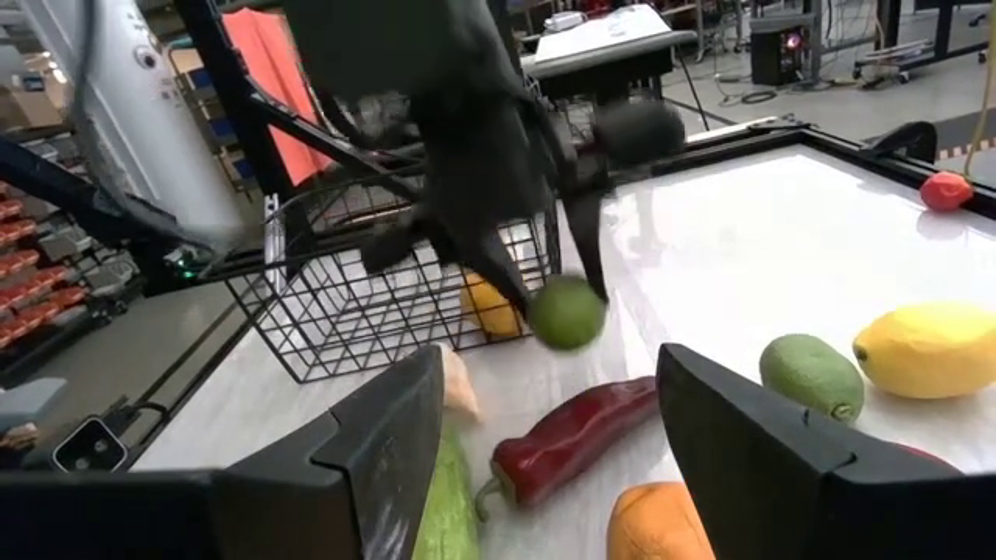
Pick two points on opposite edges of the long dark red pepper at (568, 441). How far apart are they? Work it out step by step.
Actual span ~ 3.5 cm
Edge pixels: (550, 412), (586, 469)
Span in pixels = sqrt((586 - 550)**2 + (469 - 412)**2) = 67 px
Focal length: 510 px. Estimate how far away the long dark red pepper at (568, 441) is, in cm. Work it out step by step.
Depth = focal length * actual span / span in pixels = 510 * 3.5 / 67 = 26.6 cm
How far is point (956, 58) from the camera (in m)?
3.589
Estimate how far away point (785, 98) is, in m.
3.837
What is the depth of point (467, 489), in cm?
26.0
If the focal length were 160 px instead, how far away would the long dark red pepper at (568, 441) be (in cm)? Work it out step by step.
Depth = focal length * actual span / span in pixels = 160 * 3.5 / 67 = 8.4 cm
